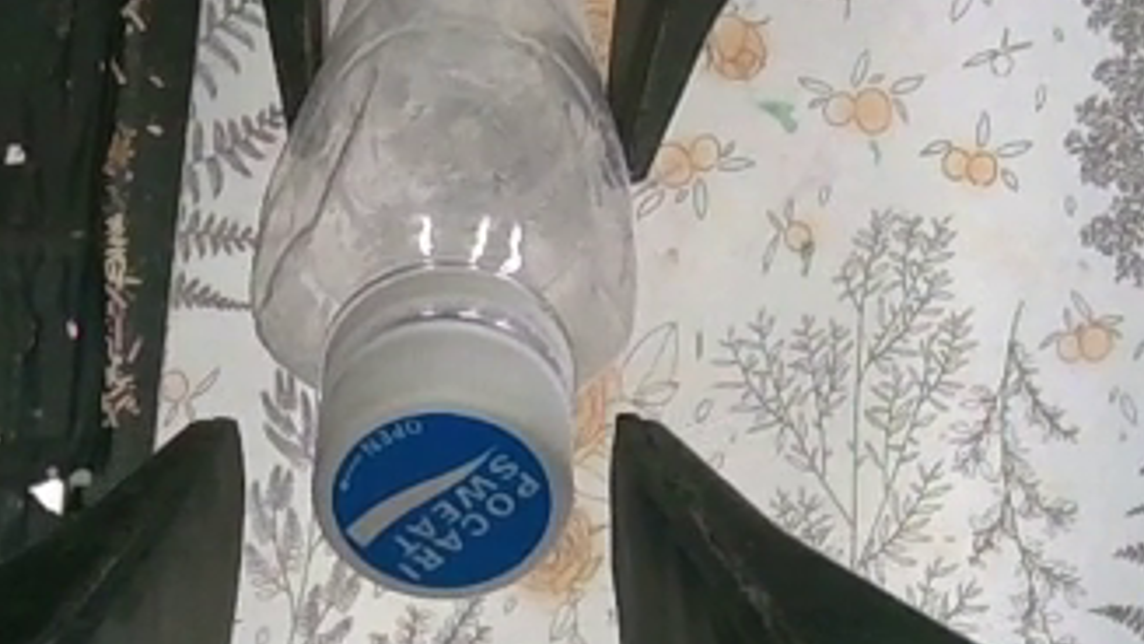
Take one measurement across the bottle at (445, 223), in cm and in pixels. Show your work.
Actual size: about 5.3 cm
Edges: (274, 182), (634, 270)
Apparent size = sqrt((634 - 274)^2 + (270 - 182)^2) = 371 px
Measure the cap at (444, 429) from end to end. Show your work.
Actual size: about 3.8 cm
Edges: (436, 596), (452, 275)
Apparent size = sqrt((452 - 436)^2 + (596 - 275)^2) = 321 px
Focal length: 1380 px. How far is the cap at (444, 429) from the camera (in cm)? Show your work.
Distance = focal length * actual size / apparent size = 1380 * 3.8 / 321 = 16.3 cm
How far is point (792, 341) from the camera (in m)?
0.40
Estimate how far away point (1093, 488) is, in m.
0.40
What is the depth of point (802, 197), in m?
0.40
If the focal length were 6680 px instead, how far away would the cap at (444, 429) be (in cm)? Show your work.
Distance = focal length * actual size / apparent size = 6680 * 3.8 / 321 = 79.1 cm
